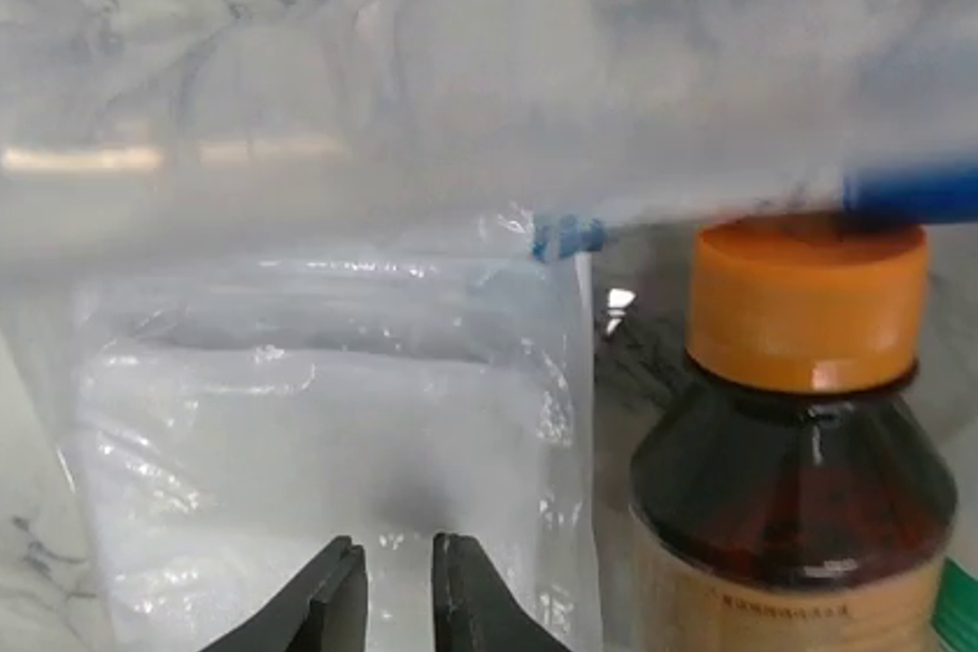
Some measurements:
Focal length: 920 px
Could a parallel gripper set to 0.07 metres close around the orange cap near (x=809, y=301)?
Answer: Yes
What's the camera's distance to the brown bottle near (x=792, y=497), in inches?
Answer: 4.6
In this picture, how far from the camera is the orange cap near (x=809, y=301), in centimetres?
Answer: 10.8
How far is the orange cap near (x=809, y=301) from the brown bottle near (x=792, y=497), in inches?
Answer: 1.0
